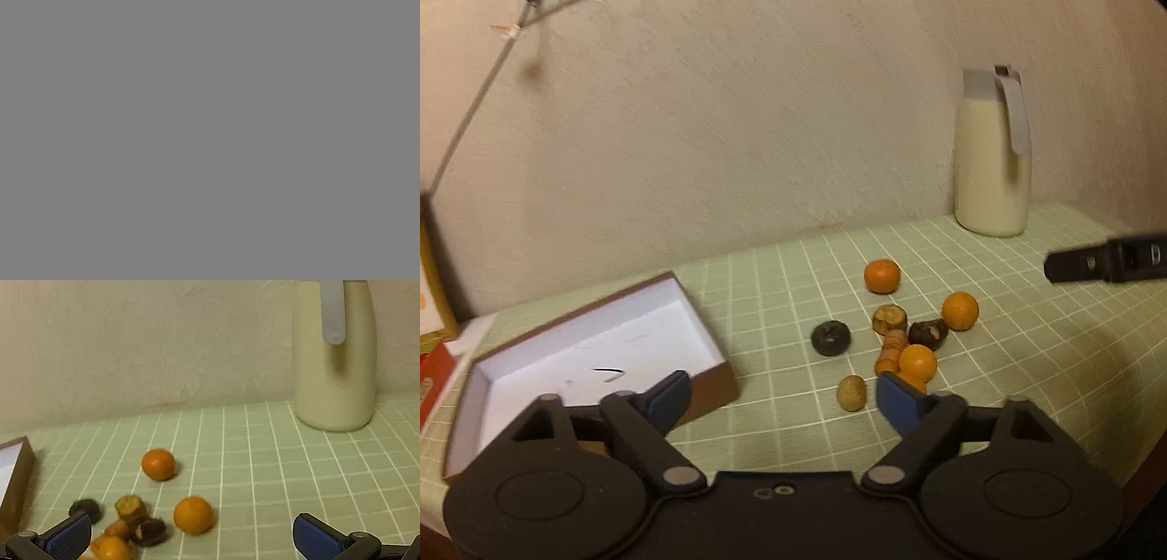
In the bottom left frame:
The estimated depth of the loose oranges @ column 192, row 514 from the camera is 295 millimeters.
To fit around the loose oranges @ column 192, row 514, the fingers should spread 42 millimeters.
